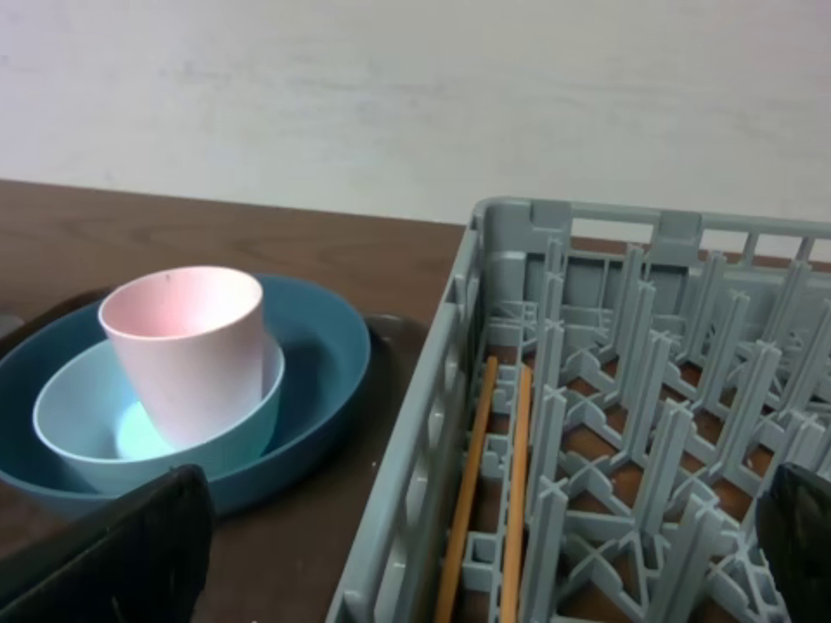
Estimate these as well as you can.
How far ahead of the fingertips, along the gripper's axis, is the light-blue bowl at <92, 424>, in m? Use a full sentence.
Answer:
Depth-wise, along the approach, the light-blue bowl at <92, 424> lies in front of the fingers by 0.177m.
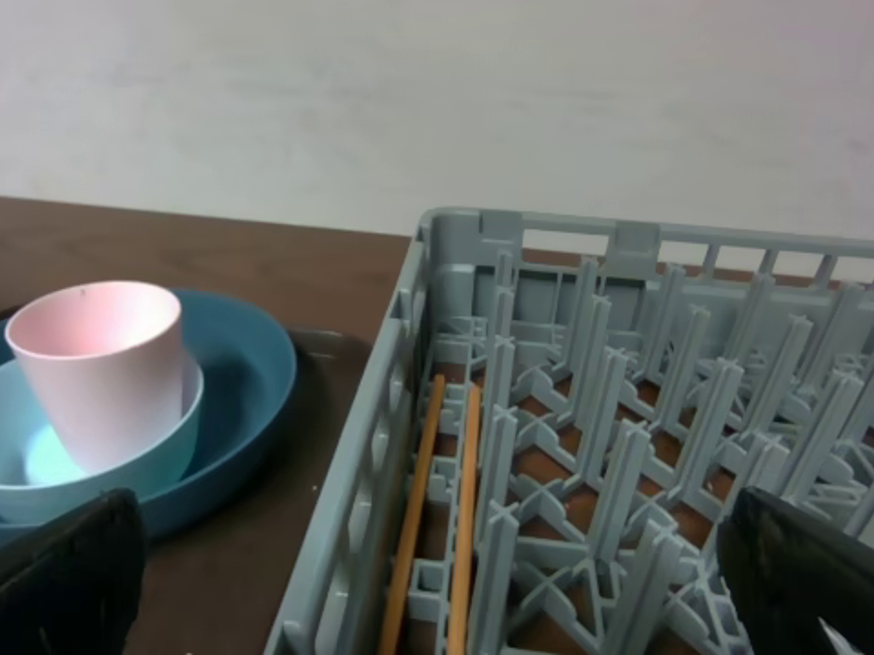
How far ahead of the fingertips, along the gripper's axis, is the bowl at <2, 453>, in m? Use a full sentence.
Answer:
Depth-wise, along the approach, the bowl at <2, 453> lies in front of the fingers by 0.165m.
